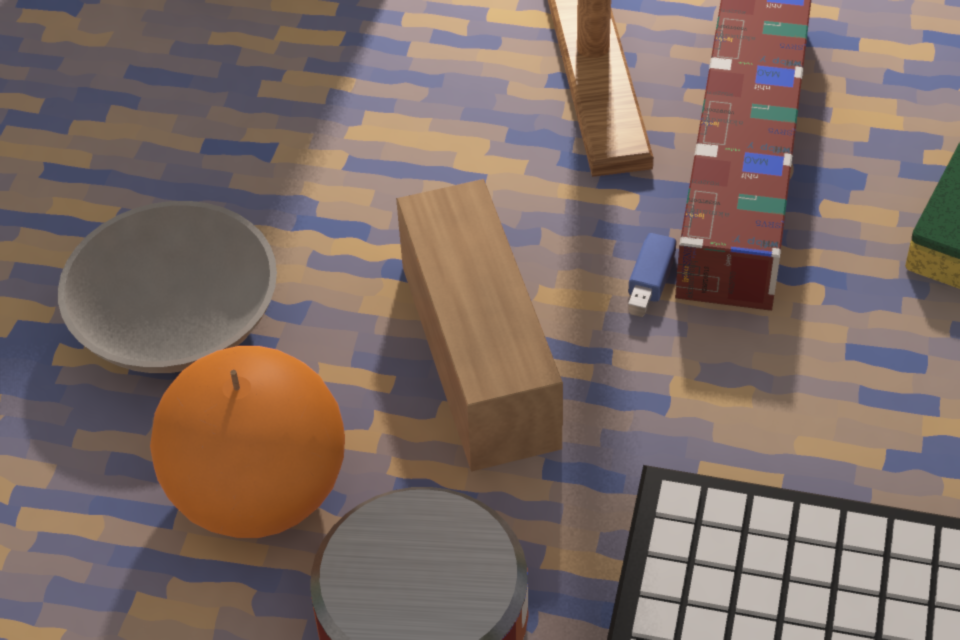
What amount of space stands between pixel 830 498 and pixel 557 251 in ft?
0.610

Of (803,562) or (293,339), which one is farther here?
(293,339)

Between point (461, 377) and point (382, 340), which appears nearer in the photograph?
point (461, 377)

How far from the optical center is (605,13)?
3.016 feet

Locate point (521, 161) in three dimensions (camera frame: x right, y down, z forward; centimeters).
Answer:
(2.0, -7.8, 91.2)

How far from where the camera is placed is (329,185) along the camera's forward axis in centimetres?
90.5

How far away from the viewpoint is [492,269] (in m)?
0.805

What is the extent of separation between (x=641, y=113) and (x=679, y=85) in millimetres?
28

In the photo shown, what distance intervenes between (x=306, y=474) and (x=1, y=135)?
30.2 cm

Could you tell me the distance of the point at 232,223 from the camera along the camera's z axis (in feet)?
2.809

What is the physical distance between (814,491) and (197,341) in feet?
0.923

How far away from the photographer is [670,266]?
860mm

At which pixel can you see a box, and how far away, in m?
[744, 155], 0.857 m

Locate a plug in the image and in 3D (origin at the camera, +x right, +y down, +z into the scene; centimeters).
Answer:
[650, 272], at (7.8, -2.2, 84.9)

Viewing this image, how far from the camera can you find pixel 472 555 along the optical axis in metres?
0.728

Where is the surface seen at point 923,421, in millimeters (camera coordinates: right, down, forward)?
(192, 44, 806)

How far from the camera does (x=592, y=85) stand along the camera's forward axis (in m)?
0.927

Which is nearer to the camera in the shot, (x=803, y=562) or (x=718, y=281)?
(x=803, y=562)

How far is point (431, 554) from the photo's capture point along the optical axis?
729 mm
